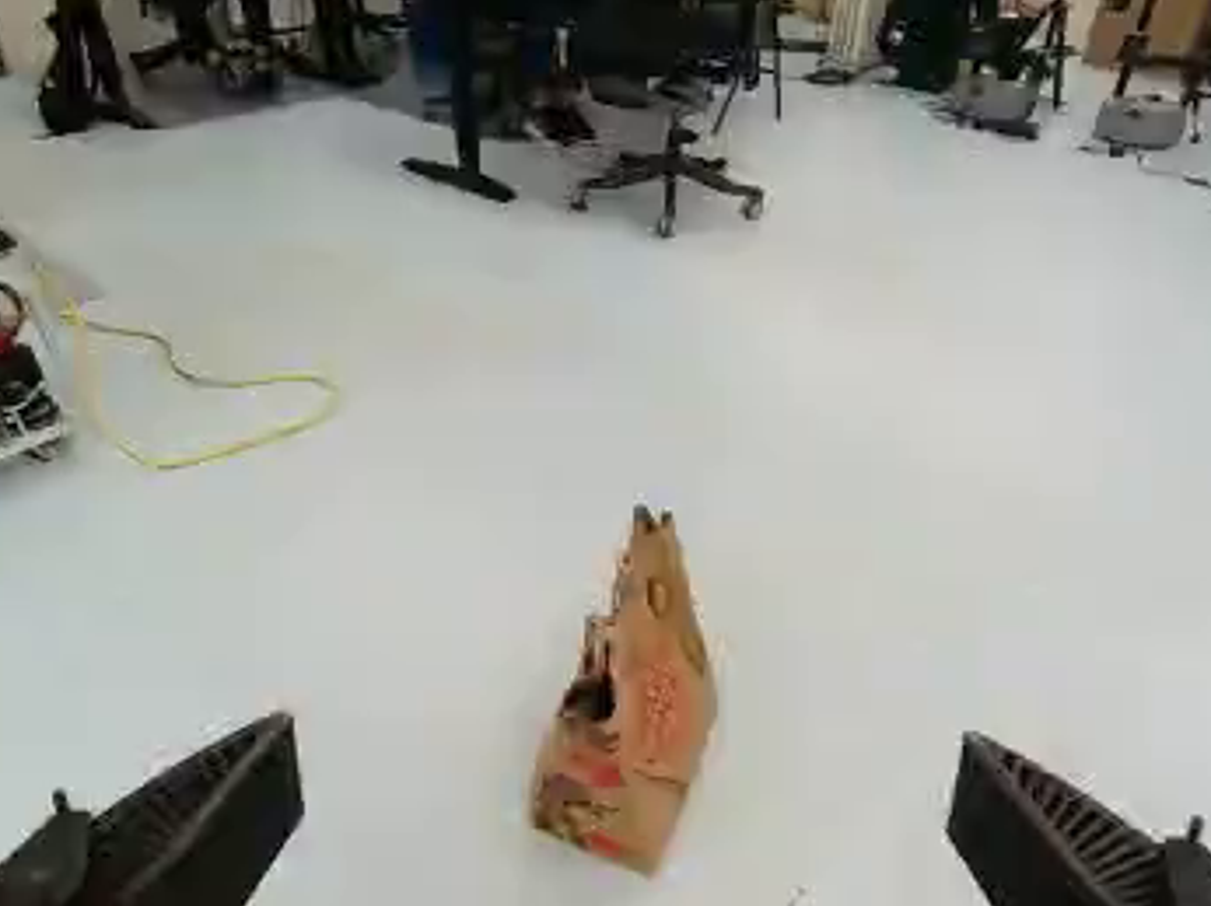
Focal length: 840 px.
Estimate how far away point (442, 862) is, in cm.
109.2
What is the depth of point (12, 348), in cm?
160.8
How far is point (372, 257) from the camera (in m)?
2.671
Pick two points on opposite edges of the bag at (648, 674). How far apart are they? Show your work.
Actual size ≈ 37.4 cm
Edges: (586, 847), (684, 578)
Apparent size = √((684 - 586)² + (847 - 578)²) = 286 px
